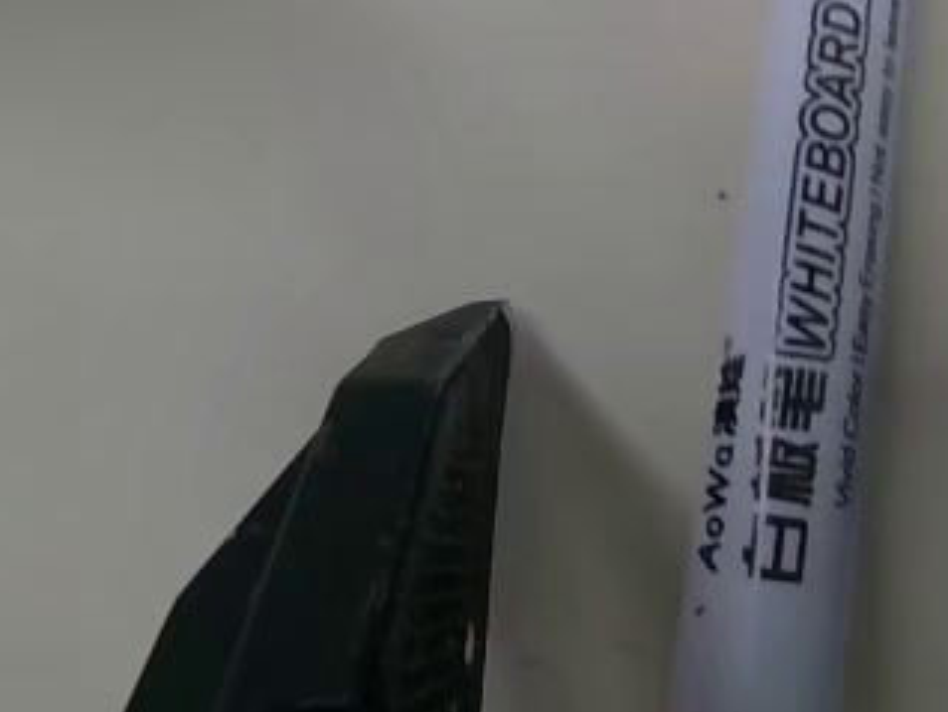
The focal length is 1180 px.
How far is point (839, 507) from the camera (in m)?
0.099
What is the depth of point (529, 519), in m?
0.107
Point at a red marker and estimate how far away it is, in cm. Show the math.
Position in the image: (794, 302)
Opposite edges: (734, 307), (879, 327)
Apparent span = √((879 - 734)² + (327 - 307)²) = 146 px
Actual span ≈ 1.3 cm
Depth = focal length · actual span / apparent span = 1180 · 1.3 / 146 = 10.5 cm
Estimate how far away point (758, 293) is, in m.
0.103
